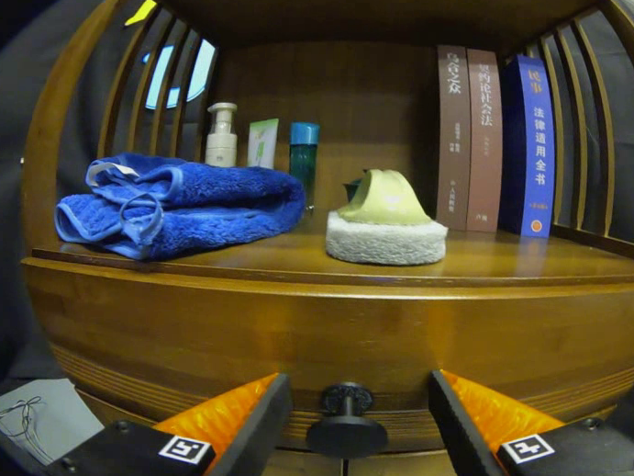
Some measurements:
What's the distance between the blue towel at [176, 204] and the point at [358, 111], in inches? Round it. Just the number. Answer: 15
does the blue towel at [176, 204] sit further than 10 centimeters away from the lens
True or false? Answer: true
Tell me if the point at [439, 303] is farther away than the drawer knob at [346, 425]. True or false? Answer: true
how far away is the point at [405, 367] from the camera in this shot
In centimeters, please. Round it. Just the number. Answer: 12
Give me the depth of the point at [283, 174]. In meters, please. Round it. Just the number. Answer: 0.27
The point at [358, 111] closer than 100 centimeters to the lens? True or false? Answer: true
